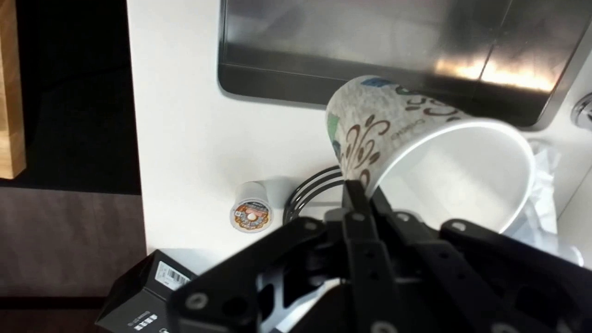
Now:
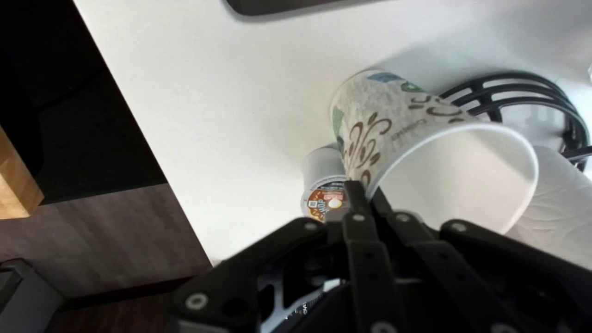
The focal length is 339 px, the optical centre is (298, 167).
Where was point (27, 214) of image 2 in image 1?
[11, 177]
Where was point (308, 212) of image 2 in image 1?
[233, 220]
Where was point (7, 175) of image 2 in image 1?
[12, 143]
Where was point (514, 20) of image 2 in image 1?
hidden
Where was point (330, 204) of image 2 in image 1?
[248, 216]
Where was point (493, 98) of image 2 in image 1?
hidden
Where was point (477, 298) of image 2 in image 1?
on the gripper
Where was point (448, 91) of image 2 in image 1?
[334, 167]
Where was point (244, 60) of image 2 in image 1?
[220, 116]
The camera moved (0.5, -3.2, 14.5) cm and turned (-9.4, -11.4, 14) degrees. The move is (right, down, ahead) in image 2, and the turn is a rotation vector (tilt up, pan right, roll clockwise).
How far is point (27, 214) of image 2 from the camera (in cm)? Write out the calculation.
Match in image 1: (11, 177)
Lens distortion: small
Without the rotation = (11, 177) rotated by (9.4, 11.4, -14) degrees = (115, 177)
Shift in x = 115 - 27 = 88 px
Pixels from centre = 115 - 298 = -183 px
Depth = (focal length · move right - pixels from centre · move ahead) / shift = (339 · 0.5 - (-183) · 14.5) / 88 = (169.5 - (-2653.5)) / 88 = 2823 / 88 = 32.1 cm
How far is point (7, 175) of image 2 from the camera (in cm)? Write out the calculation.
Match in image 1: (12, 143)
Lens distortion: small
Without the rotation = (12, 143) rotated by (9.4, 11.4, -14) degrees = (106, 148)
Shift in x = 106 - 7 = 99 px
Pixels from centre = 106 - 298 = -192 px
Depth = (focal length · move right - pixels from centre · move ahead) / shift = (339 · 0.5 - (-192) · 14.5) / 99 = (169.5 - (-2784)) / 99 = 2953.5 / 99 = 29.8 cm
